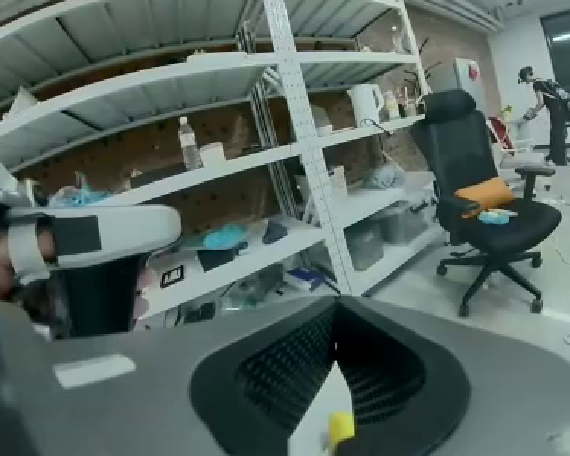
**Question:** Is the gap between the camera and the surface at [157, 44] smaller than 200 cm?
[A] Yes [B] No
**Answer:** A

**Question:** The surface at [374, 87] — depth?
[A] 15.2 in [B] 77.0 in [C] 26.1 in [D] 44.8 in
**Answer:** D

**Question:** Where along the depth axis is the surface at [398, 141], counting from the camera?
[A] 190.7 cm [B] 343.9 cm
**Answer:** A

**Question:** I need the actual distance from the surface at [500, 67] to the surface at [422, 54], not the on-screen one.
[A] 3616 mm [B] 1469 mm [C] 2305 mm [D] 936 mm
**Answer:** C

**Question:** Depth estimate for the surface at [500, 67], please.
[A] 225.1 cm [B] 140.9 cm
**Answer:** A

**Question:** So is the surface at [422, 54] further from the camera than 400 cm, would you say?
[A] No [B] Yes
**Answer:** A

